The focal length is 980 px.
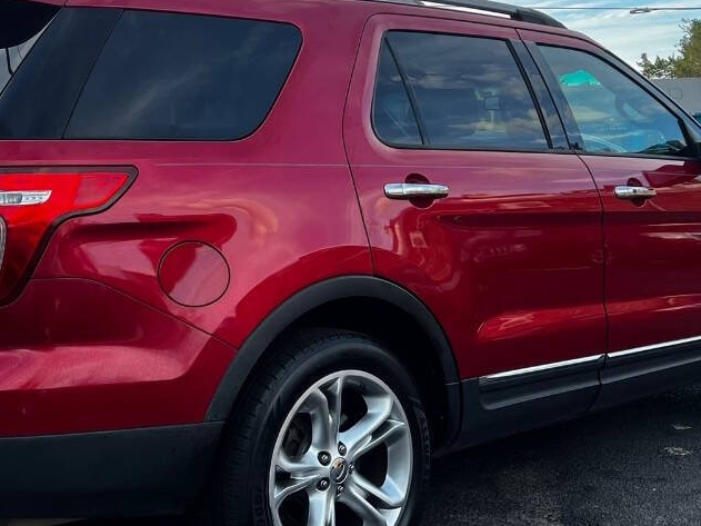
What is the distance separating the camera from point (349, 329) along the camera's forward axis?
2.96 m

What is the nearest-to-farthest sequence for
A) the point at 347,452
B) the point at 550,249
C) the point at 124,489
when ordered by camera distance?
the point at 124,489 < the point at 347,452 < the point at 550,249

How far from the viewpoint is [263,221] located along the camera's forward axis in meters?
2.62

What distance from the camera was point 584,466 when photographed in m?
4.24

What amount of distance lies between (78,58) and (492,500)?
231cm

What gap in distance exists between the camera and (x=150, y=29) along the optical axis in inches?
104

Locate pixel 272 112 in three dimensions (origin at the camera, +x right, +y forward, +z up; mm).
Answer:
(-225, 2797, 433)

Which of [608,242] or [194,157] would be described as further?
[608,242]

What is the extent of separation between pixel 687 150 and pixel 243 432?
2648 mm

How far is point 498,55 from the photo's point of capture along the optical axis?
12.0 ft

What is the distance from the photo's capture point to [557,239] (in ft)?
11.6

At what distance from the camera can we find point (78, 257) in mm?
2307

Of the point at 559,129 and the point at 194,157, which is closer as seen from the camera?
the point at 194,157

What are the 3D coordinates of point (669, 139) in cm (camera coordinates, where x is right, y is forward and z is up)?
(138, 433, 54)

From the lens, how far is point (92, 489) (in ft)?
7.92

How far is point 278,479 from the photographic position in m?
2.73

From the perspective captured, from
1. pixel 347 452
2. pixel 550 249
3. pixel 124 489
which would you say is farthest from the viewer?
pixel 550 249

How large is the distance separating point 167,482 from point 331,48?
140 cm

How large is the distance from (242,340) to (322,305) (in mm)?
312

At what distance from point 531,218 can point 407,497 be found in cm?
105

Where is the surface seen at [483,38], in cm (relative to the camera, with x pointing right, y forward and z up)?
(49, 362, 83)

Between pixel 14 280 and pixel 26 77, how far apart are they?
0.53m

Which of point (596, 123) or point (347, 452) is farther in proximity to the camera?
point (596, 123)
